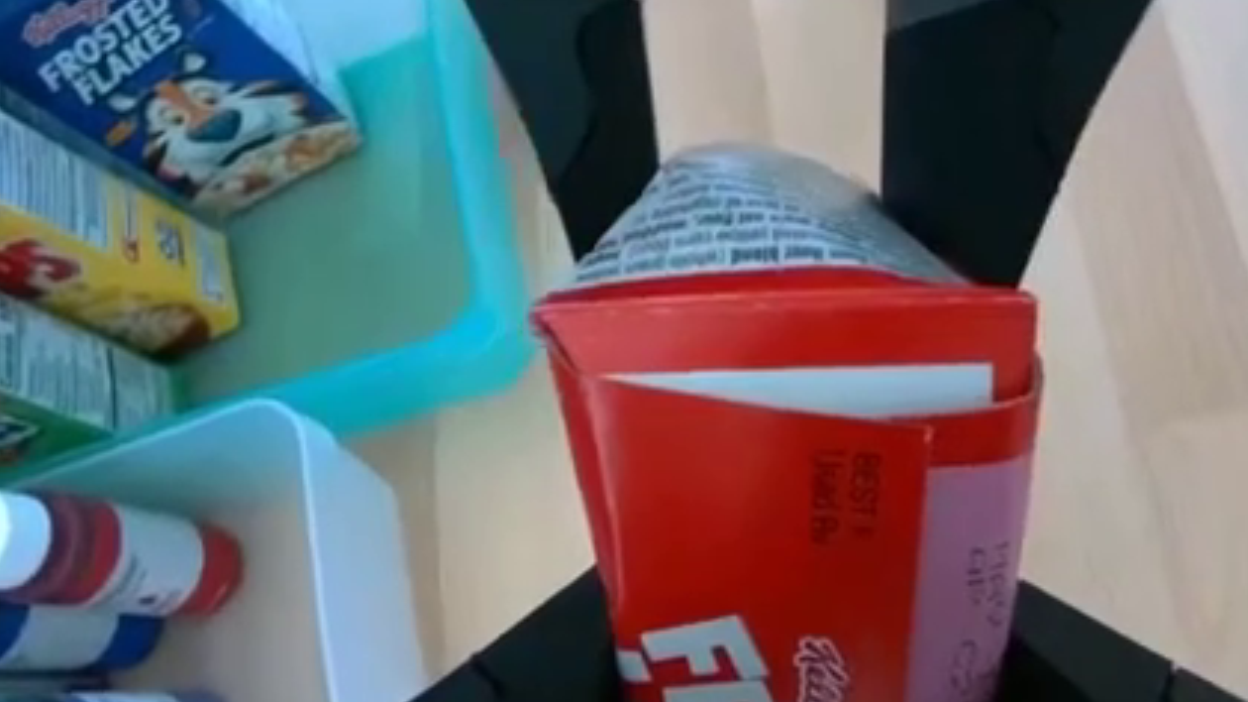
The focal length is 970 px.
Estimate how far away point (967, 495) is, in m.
0.072
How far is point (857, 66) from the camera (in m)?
0.357
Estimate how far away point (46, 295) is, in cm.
32.5
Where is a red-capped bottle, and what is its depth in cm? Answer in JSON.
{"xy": [40, 545], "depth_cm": 27.6}
